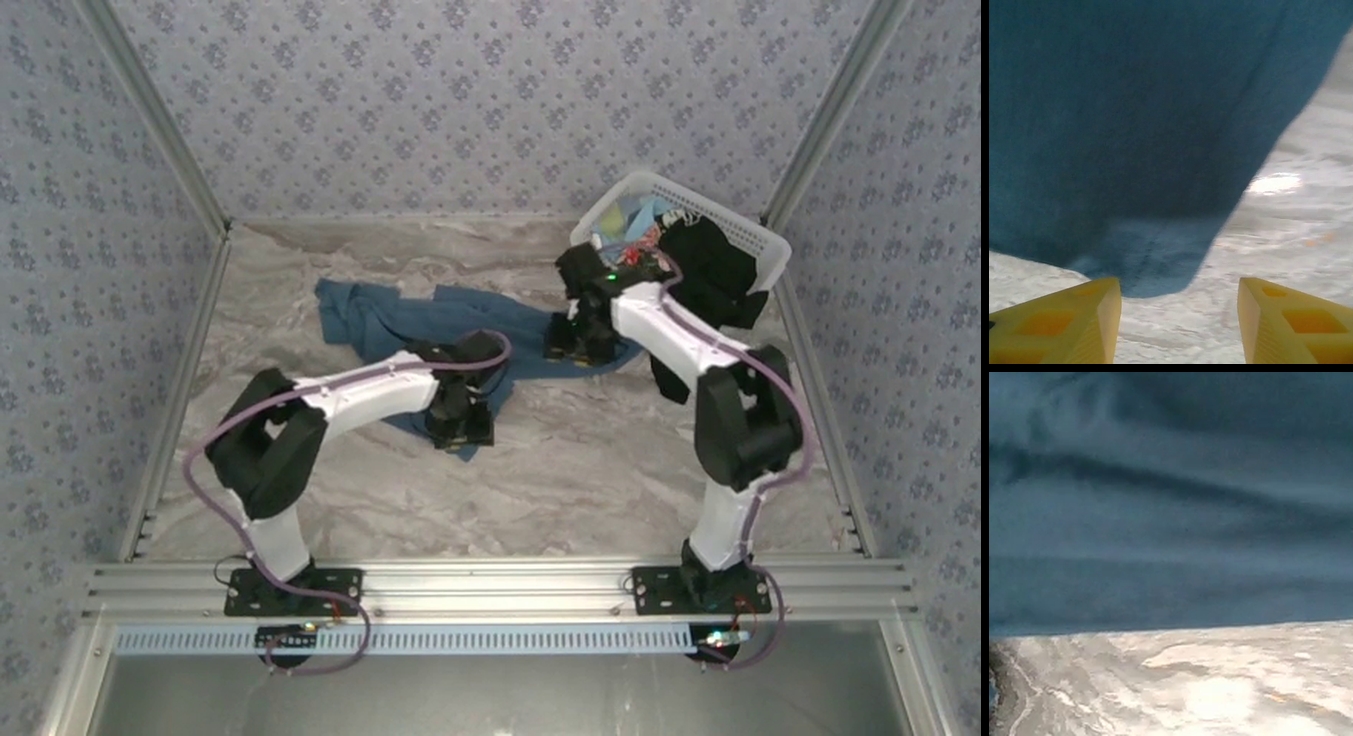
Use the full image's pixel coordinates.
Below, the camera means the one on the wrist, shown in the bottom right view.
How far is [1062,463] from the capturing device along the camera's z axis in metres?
0.18

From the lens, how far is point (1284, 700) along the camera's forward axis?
179 millimetres

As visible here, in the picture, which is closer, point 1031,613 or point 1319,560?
point 1319,560

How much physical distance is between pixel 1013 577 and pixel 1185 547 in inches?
2.41

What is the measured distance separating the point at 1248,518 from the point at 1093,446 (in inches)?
2.03

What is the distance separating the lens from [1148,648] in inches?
7.46

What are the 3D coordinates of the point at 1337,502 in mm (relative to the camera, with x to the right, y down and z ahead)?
(48, -15, 165)

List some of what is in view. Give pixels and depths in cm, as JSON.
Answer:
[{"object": "blue t-shirt", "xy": [1167, 435], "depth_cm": 17.5}]

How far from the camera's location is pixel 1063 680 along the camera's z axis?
200mm

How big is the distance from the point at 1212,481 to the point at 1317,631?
55mm

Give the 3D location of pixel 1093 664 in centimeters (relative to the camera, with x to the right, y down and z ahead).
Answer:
(-2.6, 3.7, 19.6)

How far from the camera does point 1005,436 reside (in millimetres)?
180

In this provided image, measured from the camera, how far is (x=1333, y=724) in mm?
176

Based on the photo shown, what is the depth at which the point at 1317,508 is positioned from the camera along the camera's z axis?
0.17 m

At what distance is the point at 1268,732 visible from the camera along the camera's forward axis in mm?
183

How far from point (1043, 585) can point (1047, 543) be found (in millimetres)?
14
